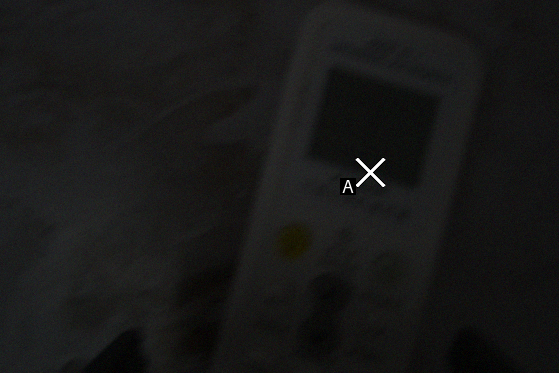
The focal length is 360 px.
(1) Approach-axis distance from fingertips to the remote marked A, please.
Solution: about 19 mm
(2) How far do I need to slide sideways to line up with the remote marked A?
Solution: right by 20 mm
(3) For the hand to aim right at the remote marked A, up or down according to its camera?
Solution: up
